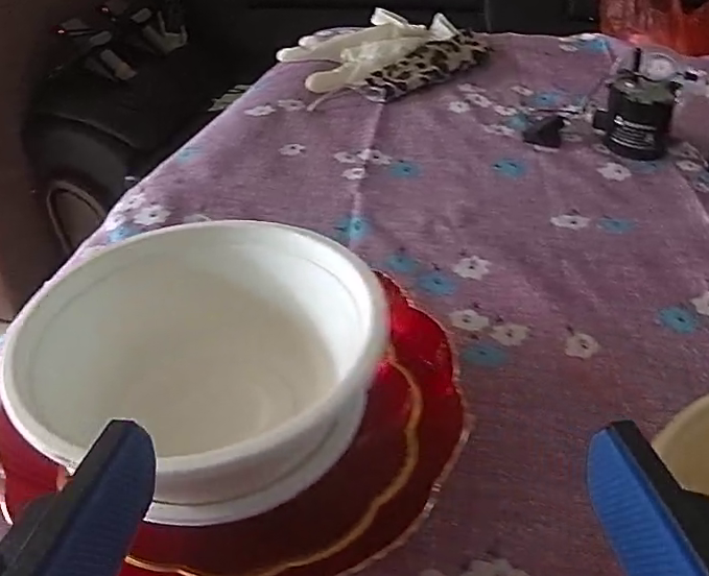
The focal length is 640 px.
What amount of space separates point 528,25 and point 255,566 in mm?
1437

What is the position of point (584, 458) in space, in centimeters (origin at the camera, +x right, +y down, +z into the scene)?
(10.6, 8.1, 27.9)

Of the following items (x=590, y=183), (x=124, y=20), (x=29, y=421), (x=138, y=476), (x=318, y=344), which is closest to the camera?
(x=138, y=476)

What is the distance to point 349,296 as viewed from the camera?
0.249m

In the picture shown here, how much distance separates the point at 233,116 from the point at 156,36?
3.466 feet

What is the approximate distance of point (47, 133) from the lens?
1.285 m

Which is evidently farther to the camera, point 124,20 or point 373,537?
point 124,20

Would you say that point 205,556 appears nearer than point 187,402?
Yes

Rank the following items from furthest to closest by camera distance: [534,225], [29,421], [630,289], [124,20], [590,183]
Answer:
[124,20], [590,183], [534,225], [630,289], [29,421]

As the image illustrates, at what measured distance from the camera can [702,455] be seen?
0.788 ft

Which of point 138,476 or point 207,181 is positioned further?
point 207,181

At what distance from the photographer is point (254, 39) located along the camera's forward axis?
1571 millimetres

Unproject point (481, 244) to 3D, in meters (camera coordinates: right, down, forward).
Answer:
(0.082, -0.028, 0.407)

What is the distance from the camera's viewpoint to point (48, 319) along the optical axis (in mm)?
249

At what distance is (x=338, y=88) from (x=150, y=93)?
2.877 ft

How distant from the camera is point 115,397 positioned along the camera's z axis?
26.1 cm

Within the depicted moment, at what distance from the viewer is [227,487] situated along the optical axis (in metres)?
0.206

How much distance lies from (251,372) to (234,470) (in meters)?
0.091

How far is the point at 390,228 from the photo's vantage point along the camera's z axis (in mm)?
428

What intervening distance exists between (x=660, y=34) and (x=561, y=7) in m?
0.357

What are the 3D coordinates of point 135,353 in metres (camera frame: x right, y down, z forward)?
(-0.097, 0.030, 0.274)

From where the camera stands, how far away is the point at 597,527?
25.1 cm

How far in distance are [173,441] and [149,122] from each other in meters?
1.196
